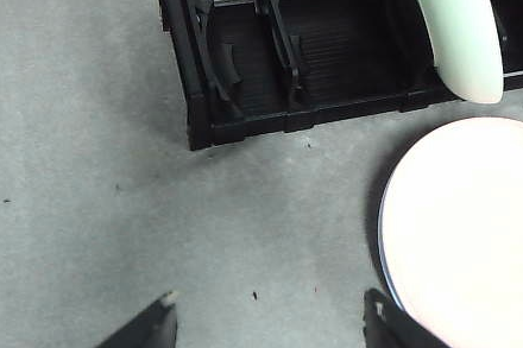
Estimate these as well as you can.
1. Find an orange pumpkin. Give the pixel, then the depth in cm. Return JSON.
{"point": null, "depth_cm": null}
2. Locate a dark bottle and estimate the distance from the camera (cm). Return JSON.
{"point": null, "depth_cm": null}
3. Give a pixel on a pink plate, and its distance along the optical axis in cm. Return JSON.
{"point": [512, 251], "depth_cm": 40}
